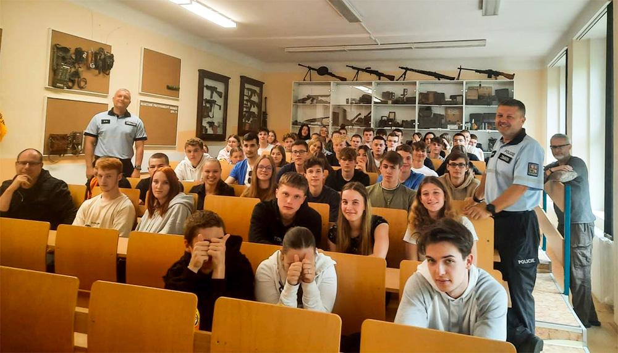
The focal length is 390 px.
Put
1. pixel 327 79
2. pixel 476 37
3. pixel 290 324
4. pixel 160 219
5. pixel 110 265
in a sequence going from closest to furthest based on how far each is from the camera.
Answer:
pixel 290 324, pixel 110 265, pixel 160 219, pixel 476 37, pixel 327 79

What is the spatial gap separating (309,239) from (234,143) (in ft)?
14.0

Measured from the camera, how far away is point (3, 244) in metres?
2.49

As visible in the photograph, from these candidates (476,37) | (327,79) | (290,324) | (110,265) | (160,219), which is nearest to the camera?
(290,324)

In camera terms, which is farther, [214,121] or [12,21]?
[214,121]

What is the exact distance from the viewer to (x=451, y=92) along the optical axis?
27.9 ft

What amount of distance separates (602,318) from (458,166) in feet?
5.88

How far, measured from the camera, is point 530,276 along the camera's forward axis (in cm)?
258

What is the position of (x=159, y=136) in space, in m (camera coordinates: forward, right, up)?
(6.37, -2.43, 0.65)

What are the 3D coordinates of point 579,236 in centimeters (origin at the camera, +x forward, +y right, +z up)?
(343, 237, -52)

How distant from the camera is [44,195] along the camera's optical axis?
3.23 metres

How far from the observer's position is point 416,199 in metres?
2.54

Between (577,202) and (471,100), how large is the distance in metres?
5.07

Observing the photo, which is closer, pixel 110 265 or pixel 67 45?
pixel 110 265

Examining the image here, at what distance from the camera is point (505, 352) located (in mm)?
1140

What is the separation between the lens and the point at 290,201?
2531mm

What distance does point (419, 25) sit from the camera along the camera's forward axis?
6.17m

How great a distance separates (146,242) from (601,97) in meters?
5.32

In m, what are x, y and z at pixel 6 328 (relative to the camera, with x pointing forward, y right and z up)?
(1.66, -1.28, -0.64)

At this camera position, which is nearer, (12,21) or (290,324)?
(290,324)

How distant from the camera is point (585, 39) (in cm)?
511

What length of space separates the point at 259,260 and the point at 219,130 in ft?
20.5

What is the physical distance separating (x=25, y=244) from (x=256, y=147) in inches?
97.1
